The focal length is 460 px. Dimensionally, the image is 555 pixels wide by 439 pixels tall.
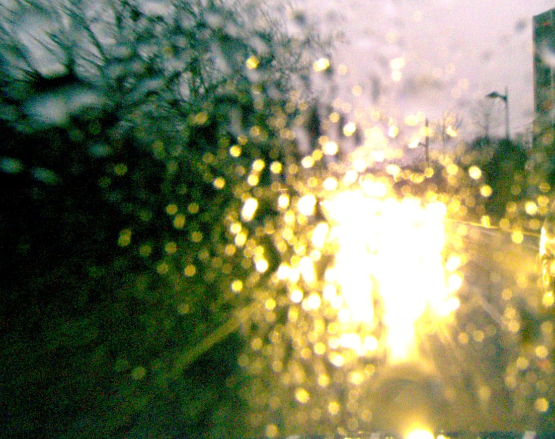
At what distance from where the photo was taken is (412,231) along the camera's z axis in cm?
2764

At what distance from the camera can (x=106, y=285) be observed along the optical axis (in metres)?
8.71

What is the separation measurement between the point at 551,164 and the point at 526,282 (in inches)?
2150

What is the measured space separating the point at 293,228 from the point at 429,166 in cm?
2119

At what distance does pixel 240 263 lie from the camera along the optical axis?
12.1 meters

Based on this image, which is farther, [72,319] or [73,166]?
[73,166]

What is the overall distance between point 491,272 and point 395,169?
5565 centimetres

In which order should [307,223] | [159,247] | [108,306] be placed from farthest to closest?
[307,223] > [159,247] > [108,306]

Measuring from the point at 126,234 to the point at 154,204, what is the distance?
14.3ft

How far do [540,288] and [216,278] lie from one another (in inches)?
251

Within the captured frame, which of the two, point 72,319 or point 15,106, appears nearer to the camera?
point 72,319

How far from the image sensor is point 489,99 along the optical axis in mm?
19402

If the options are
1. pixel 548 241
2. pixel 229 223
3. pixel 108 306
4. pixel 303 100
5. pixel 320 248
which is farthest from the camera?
pixel 303 100

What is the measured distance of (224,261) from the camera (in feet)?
38.9

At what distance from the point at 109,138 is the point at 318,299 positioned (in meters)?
8.94

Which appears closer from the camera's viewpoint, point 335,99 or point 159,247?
point 159,247

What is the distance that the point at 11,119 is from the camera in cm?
1081

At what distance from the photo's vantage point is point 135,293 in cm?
808

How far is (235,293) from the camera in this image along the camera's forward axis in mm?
8150

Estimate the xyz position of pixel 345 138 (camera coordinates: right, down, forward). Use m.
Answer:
(8.78, -10.22, 56.78)

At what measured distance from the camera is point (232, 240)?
15.0 meters

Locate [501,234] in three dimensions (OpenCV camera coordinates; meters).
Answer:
(8.95, 0.64, 16.94)

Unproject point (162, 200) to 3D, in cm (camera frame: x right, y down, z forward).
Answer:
(-380, -69, 1721)
